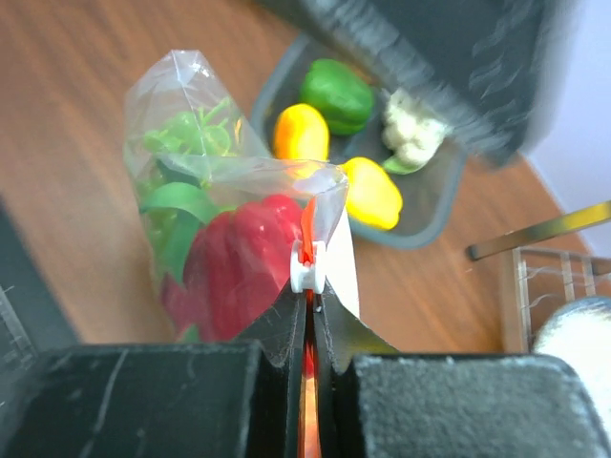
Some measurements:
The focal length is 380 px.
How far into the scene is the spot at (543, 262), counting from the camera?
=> Around 50.6 centimeters.
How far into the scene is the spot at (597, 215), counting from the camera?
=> Around 38.2 centimeters.
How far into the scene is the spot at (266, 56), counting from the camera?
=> Around 50.5 centimeters.
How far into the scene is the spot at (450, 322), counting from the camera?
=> Around 48.2 centimeters.
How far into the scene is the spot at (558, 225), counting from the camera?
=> Around 41.9 centimeters.
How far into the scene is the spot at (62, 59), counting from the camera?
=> Around 39.8 centimeters.
